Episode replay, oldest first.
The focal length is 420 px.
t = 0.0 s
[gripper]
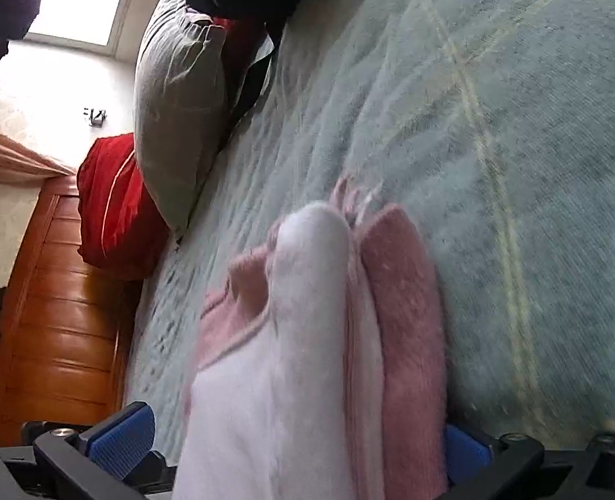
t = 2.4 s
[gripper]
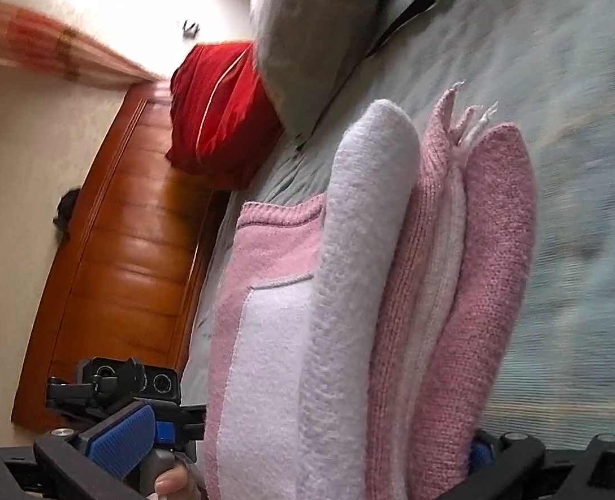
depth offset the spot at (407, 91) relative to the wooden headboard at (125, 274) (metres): -0.944
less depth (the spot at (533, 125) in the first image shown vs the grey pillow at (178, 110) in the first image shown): spot at (533, 125) in the first image shown
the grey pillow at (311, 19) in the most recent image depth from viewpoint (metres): 0.612
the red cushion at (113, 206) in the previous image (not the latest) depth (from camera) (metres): 1.220
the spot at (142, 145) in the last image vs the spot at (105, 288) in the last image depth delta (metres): 0.249
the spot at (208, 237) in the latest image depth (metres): 1.522
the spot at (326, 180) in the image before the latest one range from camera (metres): 0.261
